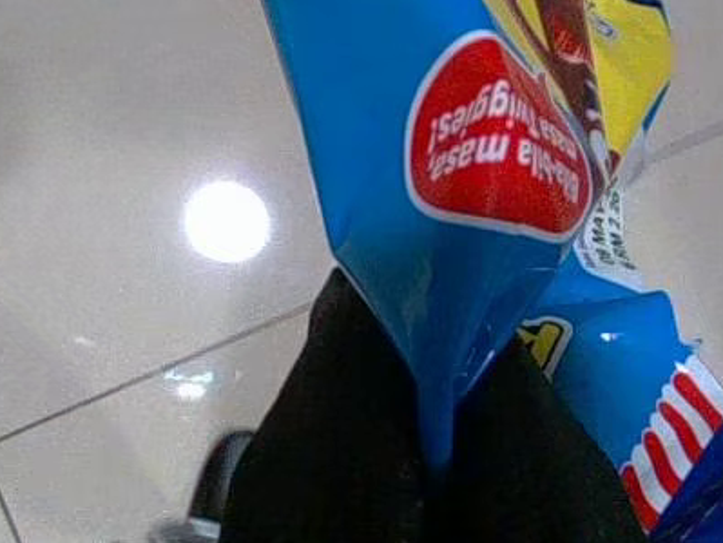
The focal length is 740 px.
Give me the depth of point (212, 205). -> The depth is 64.4 cm.
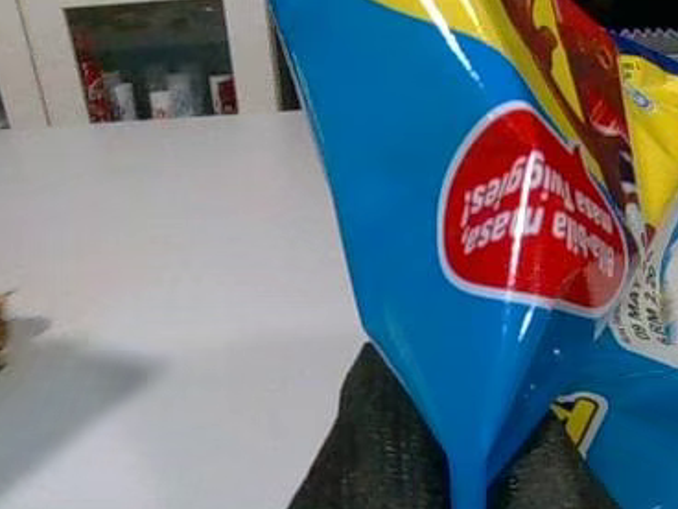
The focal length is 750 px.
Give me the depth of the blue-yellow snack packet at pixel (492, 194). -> The depth is 7.7 cm.
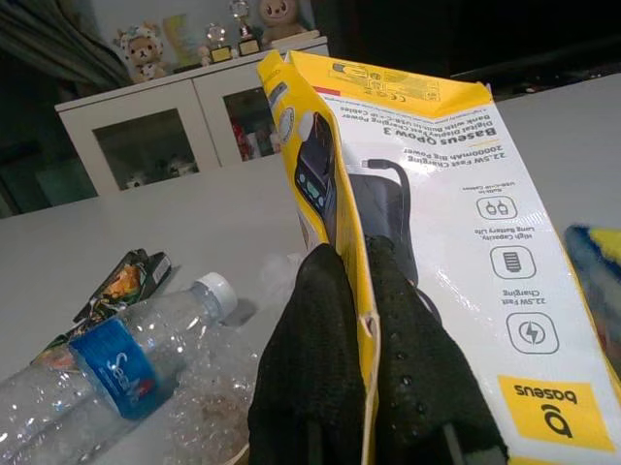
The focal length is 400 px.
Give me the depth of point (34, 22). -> The depth is 118.2 cm.
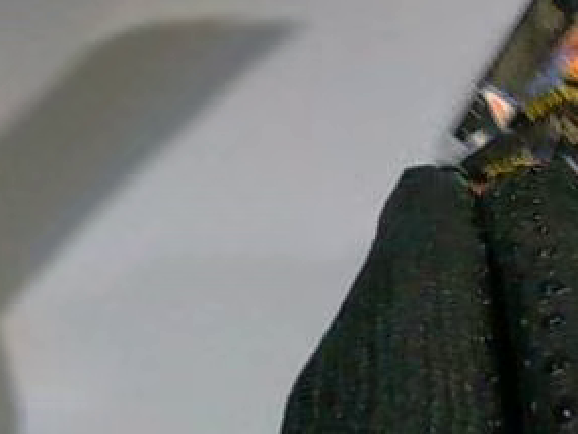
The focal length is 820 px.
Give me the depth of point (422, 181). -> The depth is 9.0 cm.
